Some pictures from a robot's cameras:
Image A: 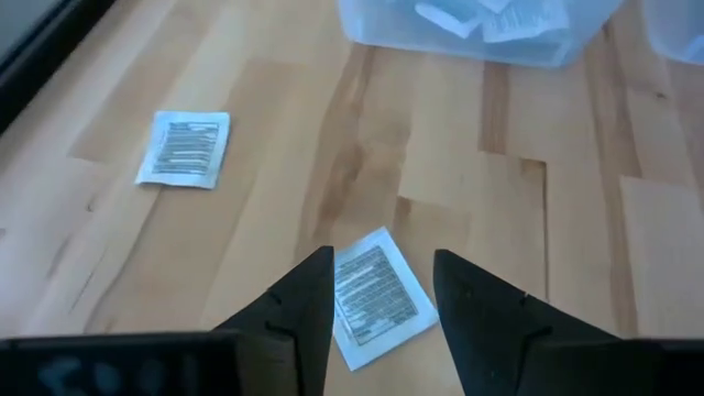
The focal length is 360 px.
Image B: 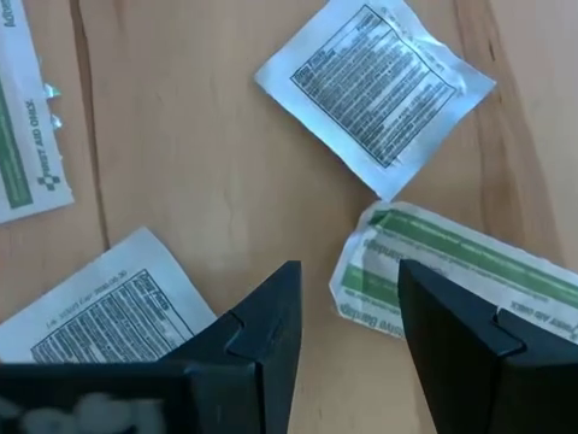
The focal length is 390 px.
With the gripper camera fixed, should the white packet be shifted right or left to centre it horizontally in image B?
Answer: Left.
